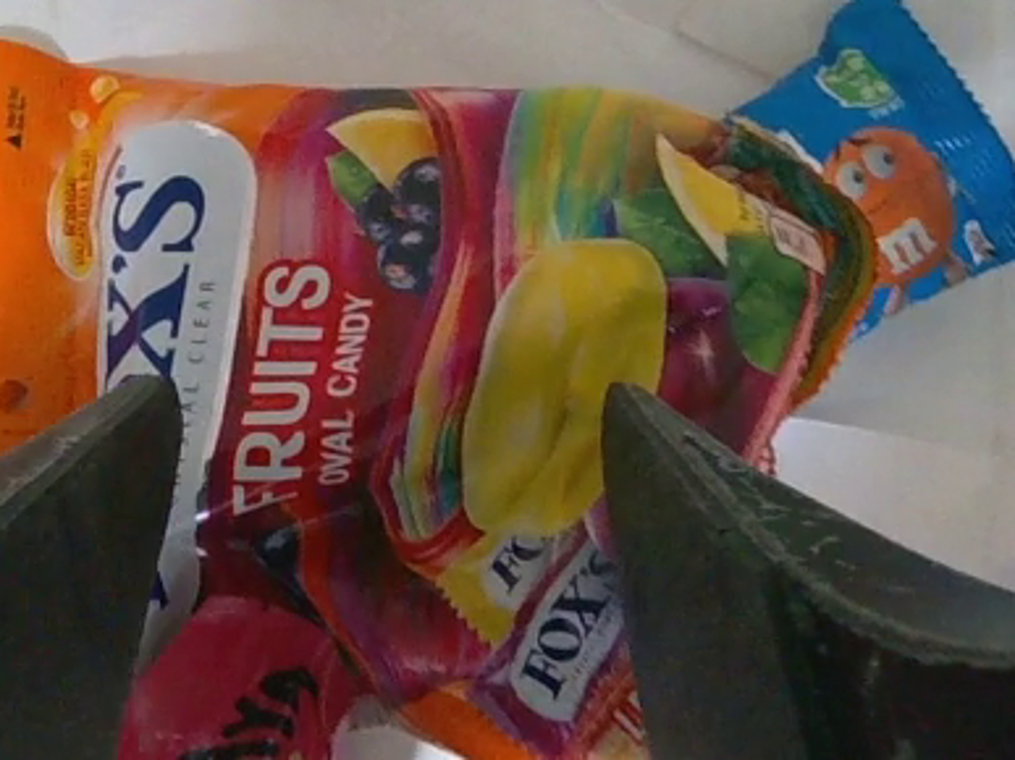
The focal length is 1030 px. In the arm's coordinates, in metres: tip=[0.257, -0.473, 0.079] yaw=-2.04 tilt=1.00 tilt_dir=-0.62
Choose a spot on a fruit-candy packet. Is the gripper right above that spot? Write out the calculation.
Fruit-candy packet: at (879, 108)
Where the gripper would land: (434, 413)
Offset right in the picture ≈ 0.107 m
Offset up in the picture ≈ 0.065 m
Picture right, in the arm's axes = (cos(yaw), sin(yaw)) = (cos(-2.04), sin(-2.04)) = (-0.452, -0.892)
Picture up, in the arm's axes = (-sin(yaw), cos(yaw)) = (0.892, -0.452)
Move = offset right · picture right + offset up · picture up = 0.107 · (-0.452, -0.892) + 0.065 · (0.892, -0.452) = (0.010, -0.125) m
Target = tip + move = (0.257, -0.473) + (0.010, -0.125) = (0.267, -0.598) m
Length of the move = √(0.010² + (-0.125)²) = 0.125 m
Lined up (within 0.02 m)? 0.125 ≥ 0.02, so no
